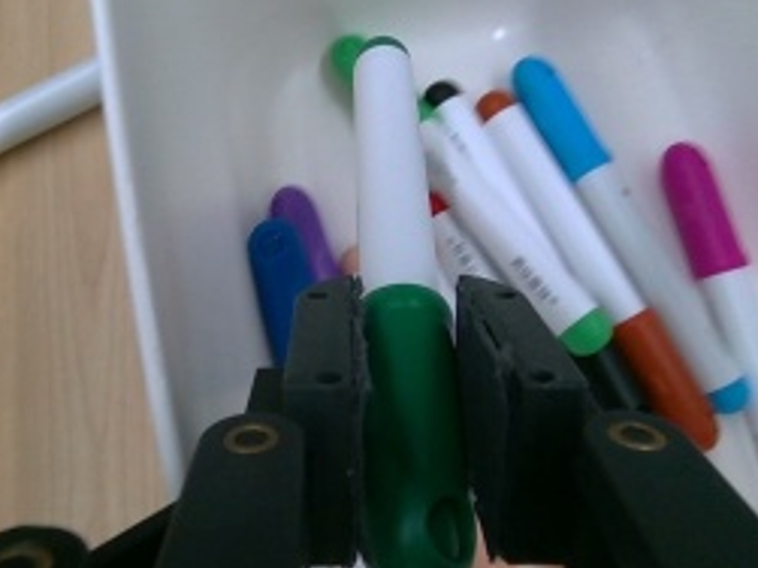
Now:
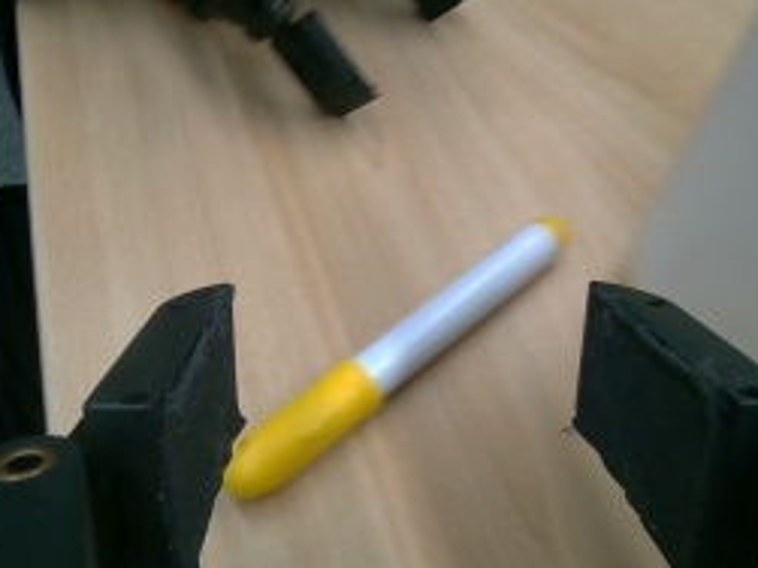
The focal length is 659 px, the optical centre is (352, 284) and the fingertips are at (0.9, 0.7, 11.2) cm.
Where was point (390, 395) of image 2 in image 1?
[0, 155]
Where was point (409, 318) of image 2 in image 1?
[16, 98]
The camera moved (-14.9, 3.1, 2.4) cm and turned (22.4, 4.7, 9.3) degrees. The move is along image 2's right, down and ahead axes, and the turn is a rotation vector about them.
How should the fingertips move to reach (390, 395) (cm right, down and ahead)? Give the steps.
Same point in image 1: (0, 155)
Lens distortion: small
Without the rotation = (0, 155) rotated by (-22.4, -4.7, -9.3) degrees = (-76, 483)
Parallax in x = -76 - 390 = -466 px
Pixels from centre = -76 - 352 = -428 px
Depth = (focal length × move right - pixels from centre × move ahead) / parallax = (659 × (-14.9) - (-428) × 2.4) / (-466) = (-9819.1 - (-1027.2)) / (-466) = -8791.9 / (-466) = 18.9 cm
Right of the camera = (x - centre x) × depth / focal length = (390 - 352) × 18.9 / 659 = 1.1 cm
Down from the camera = (y - centre y) × depth / focal length = (395 - 284) × 18.9 / 659 = 3.2 cm
From the fingertips = (right, down, depth) - fingertips = (1.1, 3.2, 18.9) - (0.9, 0.7, 11.2) = (0.2, 2.5, 7.7) cm
Is that point where the fingertips would close? no
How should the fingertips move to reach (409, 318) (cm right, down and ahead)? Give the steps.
Same point in image 1: (16, 98)
Lens distortion: small
Without the rotation = (16, 98) rotated by (-22.4, -4.7, -9.3) degrees = (-55, 420)
Parallax in x = -55 - 409 = -464 px
Pixels from centre = -55 - 352 = -407 px
Depth = (focal length × move right - pixels from centre × move ahead) / parallax = (659 × (-14.9) - (-407) × 2.4) / (-464) = (-9819.1 - (-976.8)) / (-464) = -8842.3 / (-464) = 19.1 cm
Right of the camera = (x - centre x) × depth / focal length = (409 - 352) × 19.1 / 659 = 1.7 cm
Down from the camera = (y - centre y) × depth / focal length = (318 - 284) × 19.1 / 659 = 1.0 cm
From the fingertips = (right, down, depth) - fingertips = (1.7, 1.0, 19.1) - (0.9, 0.7, 11.2) = (0.8, 0.3, 7.9) cm
Is that point where the fingertips would close? no
